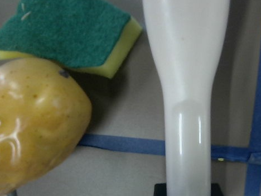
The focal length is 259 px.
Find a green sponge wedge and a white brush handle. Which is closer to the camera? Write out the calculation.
Green sponge wedge: pixel (60, 27), depth: about 13.9 cm
White brush handle: pixel (186, 56), depth: about 11.1 cm
Depths: 11.1 < 13.9
Closer to the camera: white brush handle
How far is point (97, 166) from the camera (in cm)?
16.8
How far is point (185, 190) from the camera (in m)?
0.122
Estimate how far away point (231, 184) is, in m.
0.160
